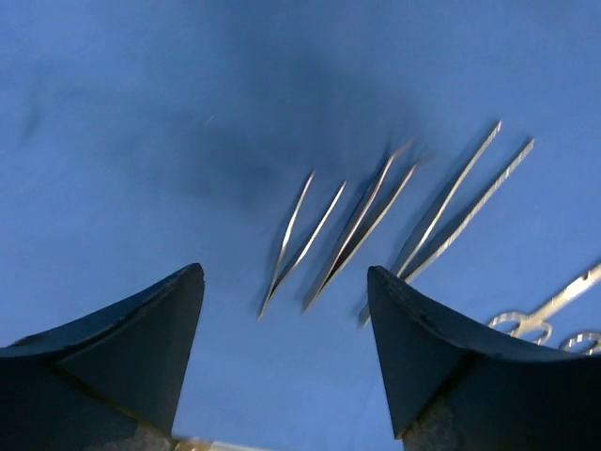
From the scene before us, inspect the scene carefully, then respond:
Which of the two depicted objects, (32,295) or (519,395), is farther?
(32,295)

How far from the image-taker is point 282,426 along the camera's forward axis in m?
0.314

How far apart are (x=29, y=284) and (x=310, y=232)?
15.9 cm

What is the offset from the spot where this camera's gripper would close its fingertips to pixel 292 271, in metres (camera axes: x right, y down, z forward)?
(0.002, 0.006, 0.059)

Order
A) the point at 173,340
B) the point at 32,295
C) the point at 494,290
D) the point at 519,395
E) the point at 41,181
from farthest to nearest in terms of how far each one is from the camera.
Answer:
the point at 494,290 > the point at 32,295 > the point at 41,181 > the point at 173,340 > the point at 519,395

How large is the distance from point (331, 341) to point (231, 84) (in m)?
0.176

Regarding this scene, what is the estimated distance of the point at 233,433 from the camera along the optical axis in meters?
0.316

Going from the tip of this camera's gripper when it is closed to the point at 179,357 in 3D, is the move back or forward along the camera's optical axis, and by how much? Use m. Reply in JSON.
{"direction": "back", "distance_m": 0.033}

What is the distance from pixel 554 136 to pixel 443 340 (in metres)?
0.146

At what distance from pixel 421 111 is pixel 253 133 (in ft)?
0.240

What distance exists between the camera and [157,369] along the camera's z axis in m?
0.099

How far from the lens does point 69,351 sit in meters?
0.064

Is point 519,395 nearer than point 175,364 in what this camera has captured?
Yes

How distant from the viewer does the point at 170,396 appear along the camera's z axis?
0.357ft

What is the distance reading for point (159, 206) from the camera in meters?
0.179

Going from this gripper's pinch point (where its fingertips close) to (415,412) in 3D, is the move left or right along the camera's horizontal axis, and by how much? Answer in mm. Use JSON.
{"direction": "right", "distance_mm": 33}

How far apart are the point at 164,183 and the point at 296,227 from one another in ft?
0.221

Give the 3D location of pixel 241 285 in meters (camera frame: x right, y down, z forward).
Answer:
(-0.033, 0.032, 0.213)

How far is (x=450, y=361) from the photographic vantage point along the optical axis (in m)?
0.067

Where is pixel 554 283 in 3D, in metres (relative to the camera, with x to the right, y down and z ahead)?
(0.161, 0.034, 0.229)

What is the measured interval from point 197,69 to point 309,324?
16.2cm

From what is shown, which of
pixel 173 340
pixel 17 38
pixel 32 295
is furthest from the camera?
pixel 32 295

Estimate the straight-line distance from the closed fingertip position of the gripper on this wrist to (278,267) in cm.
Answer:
5.8

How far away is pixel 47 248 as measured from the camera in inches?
7.47

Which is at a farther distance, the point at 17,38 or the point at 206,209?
the point at 206,209

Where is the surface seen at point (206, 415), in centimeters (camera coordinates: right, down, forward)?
(-7.5, 15.0, 29.6)

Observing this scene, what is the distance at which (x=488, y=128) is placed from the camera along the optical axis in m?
0.164
